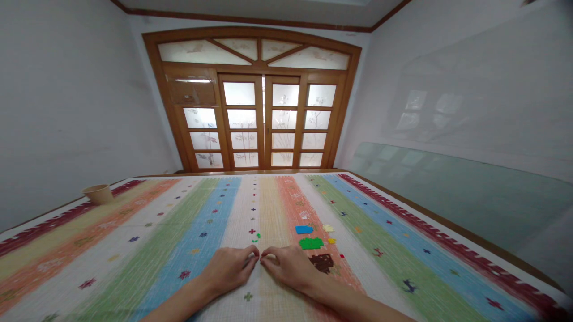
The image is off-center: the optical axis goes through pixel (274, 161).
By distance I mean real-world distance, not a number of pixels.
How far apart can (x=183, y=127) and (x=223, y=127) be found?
58.2 cm

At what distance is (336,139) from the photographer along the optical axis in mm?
2414

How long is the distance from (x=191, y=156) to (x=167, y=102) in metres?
1.082

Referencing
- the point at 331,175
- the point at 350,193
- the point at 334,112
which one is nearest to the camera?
the point at 350,193

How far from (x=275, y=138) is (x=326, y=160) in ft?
3.653

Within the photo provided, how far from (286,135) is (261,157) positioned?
2.201 ft

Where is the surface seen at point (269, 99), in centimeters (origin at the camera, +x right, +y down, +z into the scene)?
(-6.7, -118.3, 199.3)

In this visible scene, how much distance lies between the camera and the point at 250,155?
246.8 centimetres

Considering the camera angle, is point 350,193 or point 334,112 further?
point 334,112

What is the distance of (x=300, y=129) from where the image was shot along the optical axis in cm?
224.0

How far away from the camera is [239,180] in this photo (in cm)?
83.7

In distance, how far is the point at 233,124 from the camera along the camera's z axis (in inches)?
84.51

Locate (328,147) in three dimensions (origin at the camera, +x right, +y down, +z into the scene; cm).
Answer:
(95.9, -33.3, 247.6)

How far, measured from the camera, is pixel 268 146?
2.390 m

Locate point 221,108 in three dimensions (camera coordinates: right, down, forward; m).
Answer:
(-0.752, -1.008, 1.974)

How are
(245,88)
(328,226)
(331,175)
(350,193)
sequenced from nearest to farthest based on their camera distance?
(328,226), (350,193), (331,175), (245,88)

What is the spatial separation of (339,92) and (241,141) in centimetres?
172.9

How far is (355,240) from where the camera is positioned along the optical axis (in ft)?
1.385

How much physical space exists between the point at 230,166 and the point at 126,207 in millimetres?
1987

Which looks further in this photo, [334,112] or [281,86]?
[334,112]

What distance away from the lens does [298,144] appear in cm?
240.1

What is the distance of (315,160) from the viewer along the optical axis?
8.502 feet

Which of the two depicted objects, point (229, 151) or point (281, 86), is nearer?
point (281, 86)
